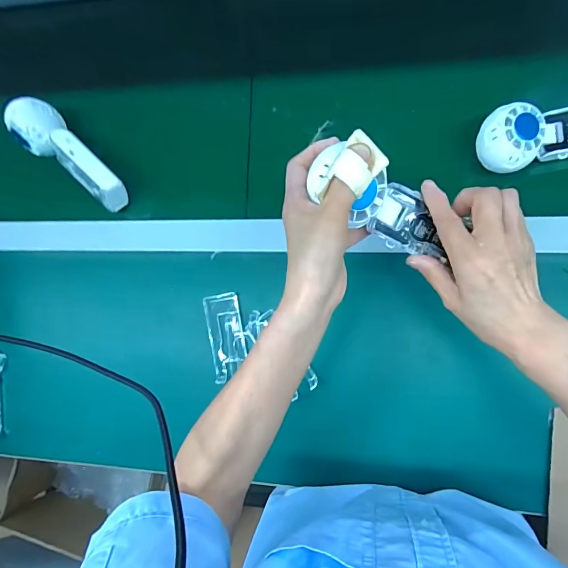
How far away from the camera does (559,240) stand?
0.446m

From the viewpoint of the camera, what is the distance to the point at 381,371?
0.444 metres

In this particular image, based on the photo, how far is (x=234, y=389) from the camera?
28.5 cm

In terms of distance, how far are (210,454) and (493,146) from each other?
40.1 centimetres

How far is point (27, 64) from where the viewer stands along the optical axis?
95.1 cm

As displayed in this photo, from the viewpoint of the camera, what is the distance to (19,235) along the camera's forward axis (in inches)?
25.97

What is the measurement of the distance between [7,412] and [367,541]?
577mm

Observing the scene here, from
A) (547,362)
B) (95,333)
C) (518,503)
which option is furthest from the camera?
(95,333)

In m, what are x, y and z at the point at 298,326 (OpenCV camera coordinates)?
(0.013, 0.034, 0.271)

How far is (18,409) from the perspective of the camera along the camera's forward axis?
1.892 feet

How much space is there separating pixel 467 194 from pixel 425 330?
204 millimetres

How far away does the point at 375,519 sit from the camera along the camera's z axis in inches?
10.30

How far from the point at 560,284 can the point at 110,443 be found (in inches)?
30.52

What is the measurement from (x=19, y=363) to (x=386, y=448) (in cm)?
54.2

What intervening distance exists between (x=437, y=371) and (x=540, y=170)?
0.264m

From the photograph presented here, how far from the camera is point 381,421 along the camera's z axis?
428mm

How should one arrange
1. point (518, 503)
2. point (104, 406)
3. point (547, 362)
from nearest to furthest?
point (547, 362) < point (518, 503) < point (104, 406)

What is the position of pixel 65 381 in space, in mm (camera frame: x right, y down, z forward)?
(-349, 165, 614)

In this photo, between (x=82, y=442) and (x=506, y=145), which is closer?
(x=506, y=145)

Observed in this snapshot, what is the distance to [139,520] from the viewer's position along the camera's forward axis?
234mm

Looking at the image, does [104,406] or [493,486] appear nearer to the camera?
[493,486]

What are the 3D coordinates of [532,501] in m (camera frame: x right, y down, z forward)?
(0.281, 0.245, 0.354)
